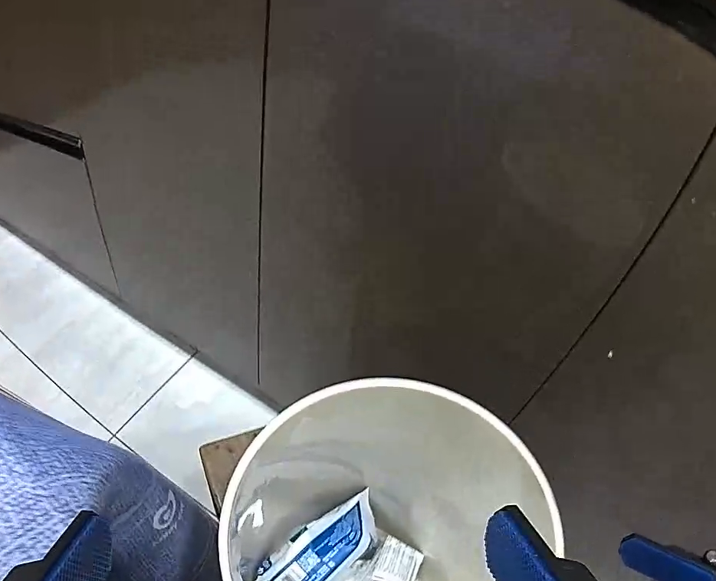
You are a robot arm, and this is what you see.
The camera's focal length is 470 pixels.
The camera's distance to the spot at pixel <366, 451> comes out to 32.8 centimeters.
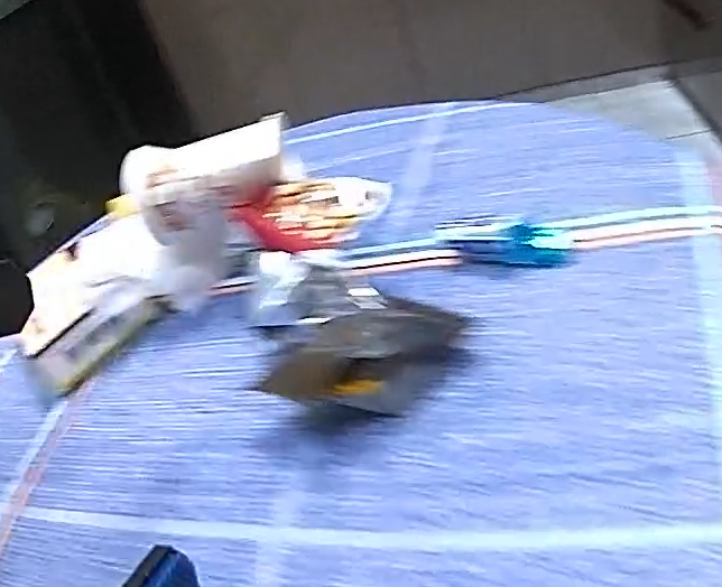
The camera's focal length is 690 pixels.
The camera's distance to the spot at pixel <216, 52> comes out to 167.0 centimeters.
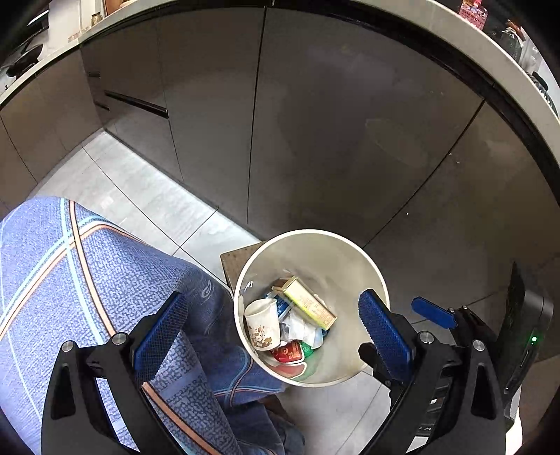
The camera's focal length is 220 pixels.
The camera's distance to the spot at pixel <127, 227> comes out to 72.6 centimeters.
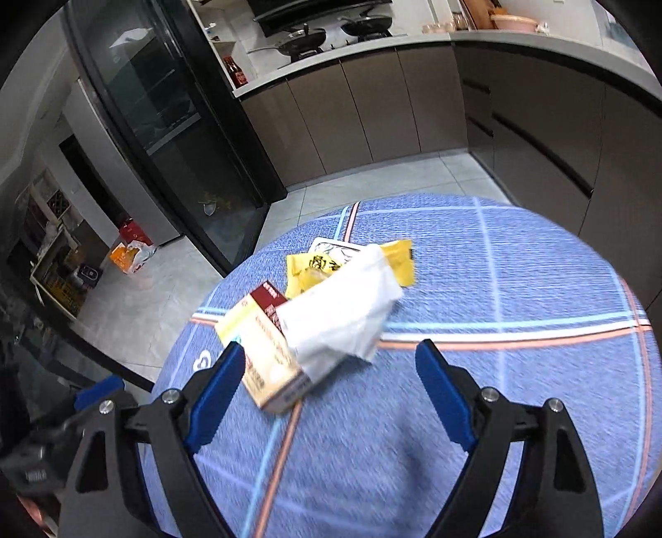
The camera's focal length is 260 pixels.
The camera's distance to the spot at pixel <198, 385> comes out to 8.0 centimeters.
